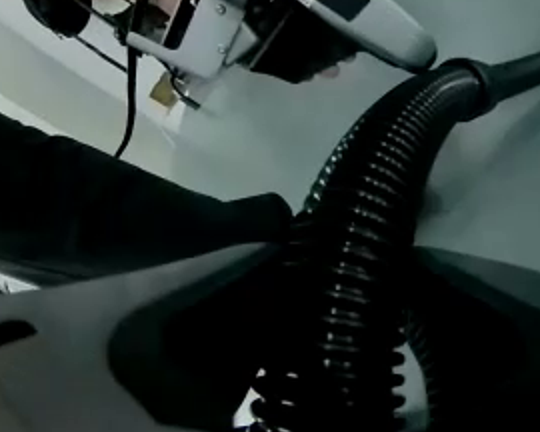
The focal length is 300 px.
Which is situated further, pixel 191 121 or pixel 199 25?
pixel 191 121

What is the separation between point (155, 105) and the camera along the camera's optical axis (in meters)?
1.87

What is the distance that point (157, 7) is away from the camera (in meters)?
0.17

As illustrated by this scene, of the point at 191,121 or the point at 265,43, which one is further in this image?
the point at 191,121

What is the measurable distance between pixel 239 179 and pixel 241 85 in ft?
1.47

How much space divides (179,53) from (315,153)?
0.46 metres

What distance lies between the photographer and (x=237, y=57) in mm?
160

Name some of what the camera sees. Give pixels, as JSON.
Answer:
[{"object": "hose", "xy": [375, 183]}]

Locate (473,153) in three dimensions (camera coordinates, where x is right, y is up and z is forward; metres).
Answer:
(0.261, 0.067, 0.333)

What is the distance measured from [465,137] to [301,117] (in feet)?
1.35

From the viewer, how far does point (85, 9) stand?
3.864 feet

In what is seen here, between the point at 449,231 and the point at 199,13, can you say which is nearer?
the point at 199,13

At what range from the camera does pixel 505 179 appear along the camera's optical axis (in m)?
0.29

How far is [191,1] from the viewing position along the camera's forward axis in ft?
0.48

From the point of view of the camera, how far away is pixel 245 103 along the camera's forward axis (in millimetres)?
968

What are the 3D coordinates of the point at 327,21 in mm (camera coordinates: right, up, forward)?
(26, 98, 131)

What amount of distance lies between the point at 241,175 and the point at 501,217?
2.076ft

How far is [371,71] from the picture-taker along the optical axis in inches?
21.11
